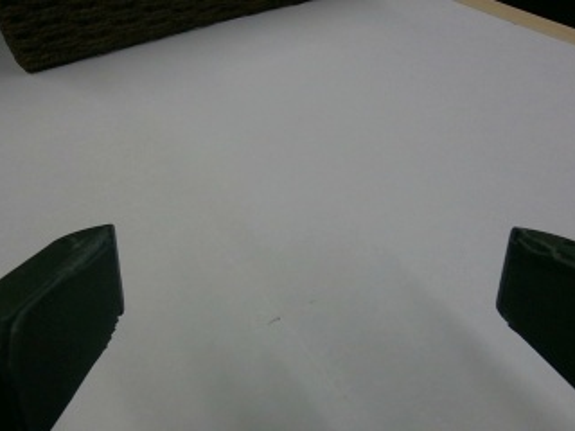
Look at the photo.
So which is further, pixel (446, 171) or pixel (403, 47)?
Pixel (403, 47)
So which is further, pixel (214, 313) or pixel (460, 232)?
Pixel (460, 232)
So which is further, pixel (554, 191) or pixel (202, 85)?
Pixel (202, 85)
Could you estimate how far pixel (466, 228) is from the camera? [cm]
20.6cm
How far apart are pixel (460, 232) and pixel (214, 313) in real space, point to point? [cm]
13.1cm
